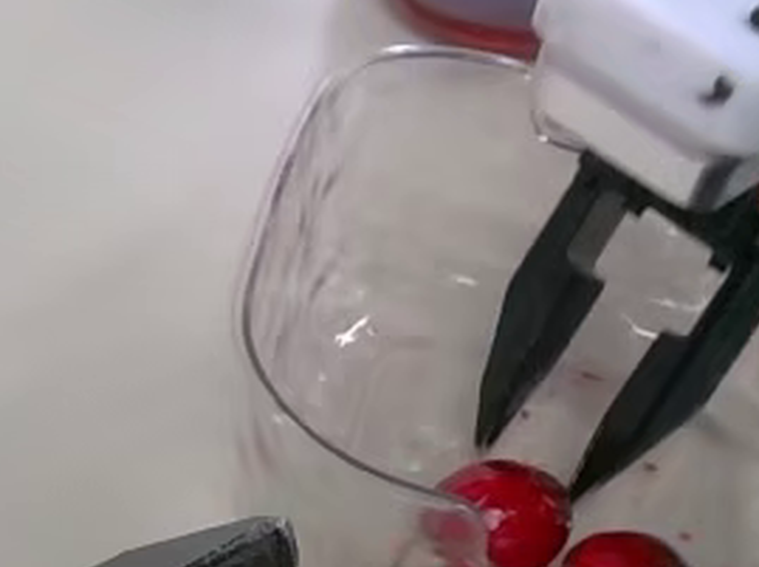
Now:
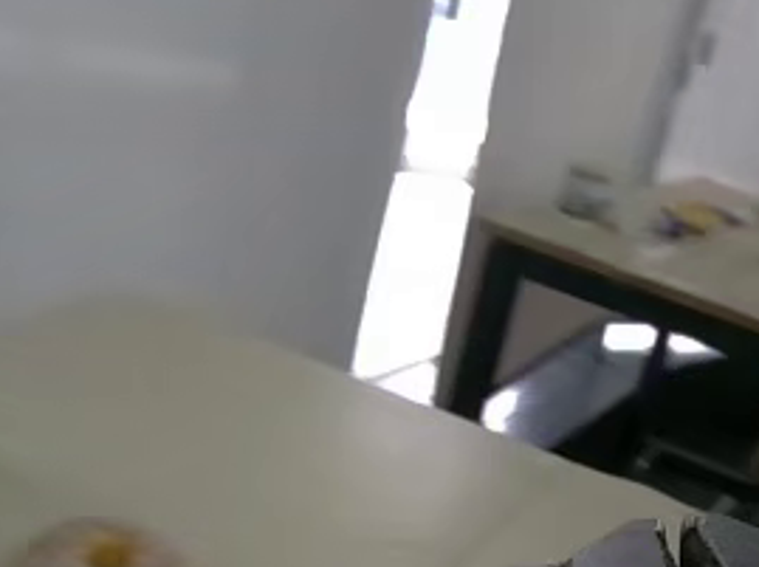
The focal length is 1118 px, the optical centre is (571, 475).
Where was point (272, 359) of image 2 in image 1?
out of view
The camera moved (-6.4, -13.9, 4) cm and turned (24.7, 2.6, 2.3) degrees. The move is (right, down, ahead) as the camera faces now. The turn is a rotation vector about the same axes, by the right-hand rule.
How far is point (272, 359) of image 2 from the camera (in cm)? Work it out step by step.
Match in image 1: out of view, so can't triangulate
Depth by eye ≈ 82.7 cm
